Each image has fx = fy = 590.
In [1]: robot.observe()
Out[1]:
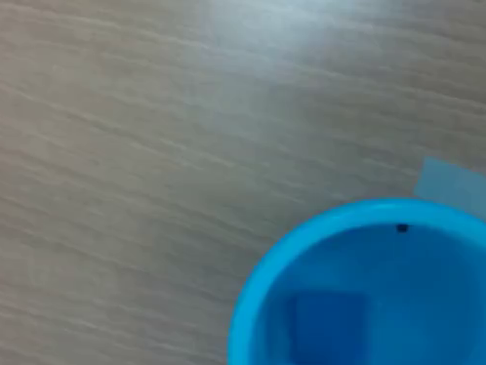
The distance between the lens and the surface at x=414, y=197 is 9.7 inches.
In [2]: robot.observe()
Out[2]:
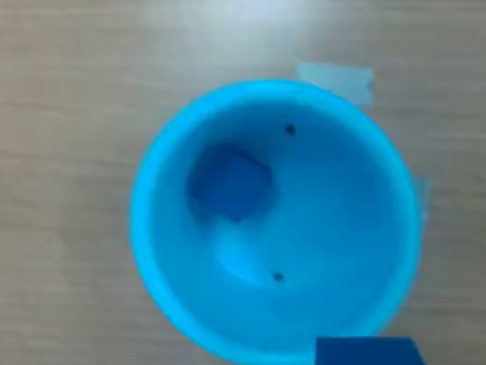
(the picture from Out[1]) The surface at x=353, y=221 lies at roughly 6.9 inches from the camera.
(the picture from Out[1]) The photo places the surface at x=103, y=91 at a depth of 10.3 inches.
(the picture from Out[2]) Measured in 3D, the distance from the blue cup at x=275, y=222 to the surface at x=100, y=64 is 4.4 inches.
